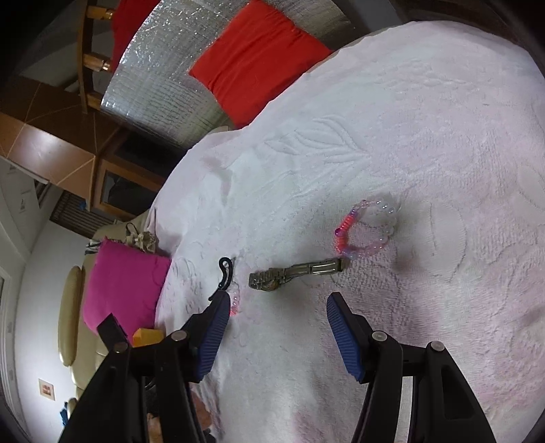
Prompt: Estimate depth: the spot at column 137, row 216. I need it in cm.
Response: 101.0 cm

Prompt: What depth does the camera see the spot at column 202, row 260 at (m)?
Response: 0.390 m

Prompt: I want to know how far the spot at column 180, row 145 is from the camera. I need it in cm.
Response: 92.6 cm

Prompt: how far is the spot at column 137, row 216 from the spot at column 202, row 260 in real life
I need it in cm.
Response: 91.8 cm

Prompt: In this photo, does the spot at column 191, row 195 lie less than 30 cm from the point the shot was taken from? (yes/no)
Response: No

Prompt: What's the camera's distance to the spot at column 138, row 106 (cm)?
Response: 66.5 cm

